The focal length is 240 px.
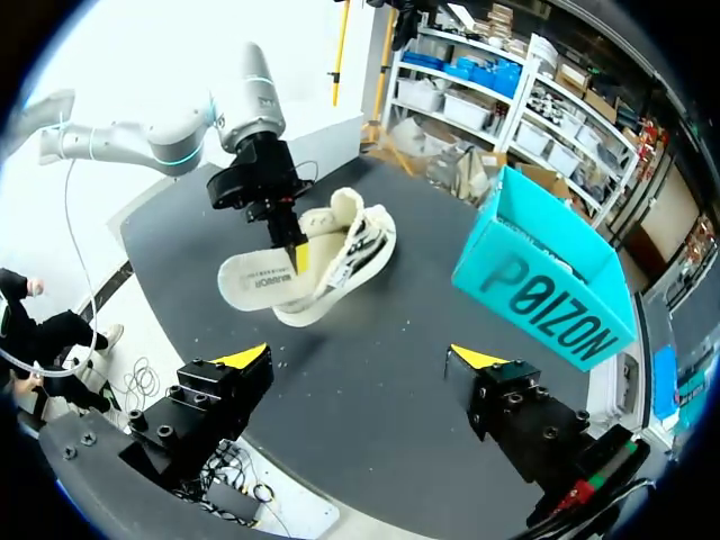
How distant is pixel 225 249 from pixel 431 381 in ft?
1.352

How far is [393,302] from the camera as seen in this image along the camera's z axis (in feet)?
1.213

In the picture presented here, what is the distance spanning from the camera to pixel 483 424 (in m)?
0.068

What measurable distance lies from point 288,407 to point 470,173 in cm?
189.1

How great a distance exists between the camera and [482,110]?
1494 millimetres

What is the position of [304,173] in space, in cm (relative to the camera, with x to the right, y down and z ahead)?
(-12.4, -20.8, 49.6)

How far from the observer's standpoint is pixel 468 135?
196.1 centimetres

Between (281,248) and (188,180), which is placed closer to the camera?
(281,248)

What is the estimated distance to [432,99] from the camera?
66.21 inches

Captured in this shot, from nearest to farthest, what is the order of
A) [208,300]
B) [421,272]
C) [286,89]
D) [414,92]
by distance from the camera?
[208,300]
[421,272]
[286,89]
[414,92]

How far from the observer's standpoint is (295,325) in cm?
31.7

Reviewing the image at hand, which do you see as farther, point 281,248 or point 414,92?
point 414,92

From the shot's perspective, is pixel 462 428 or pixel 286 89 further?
pixel 286 89

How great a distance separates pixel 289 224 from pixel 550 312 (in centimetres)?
42.7

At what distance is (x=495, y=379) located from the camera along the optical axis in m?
0.067

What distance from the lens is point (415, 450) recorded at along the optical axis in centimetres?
23.0

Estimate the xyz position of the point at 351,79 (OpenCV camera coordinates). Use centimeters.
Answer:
(-7.5, -175.5, 172.2)

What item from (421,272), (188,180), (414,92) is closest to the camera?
(421,272)

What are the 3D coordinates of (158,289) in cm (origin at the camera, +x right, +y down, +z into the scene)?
(-36.7, 4.2, 31.6)

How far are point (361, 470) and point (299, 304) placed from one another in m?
0.234

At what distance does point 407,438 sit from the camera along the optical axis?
24.2cm

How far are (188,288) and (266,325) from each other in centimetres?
16.6

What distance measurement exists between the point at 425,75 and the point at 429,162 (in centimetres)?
100.1
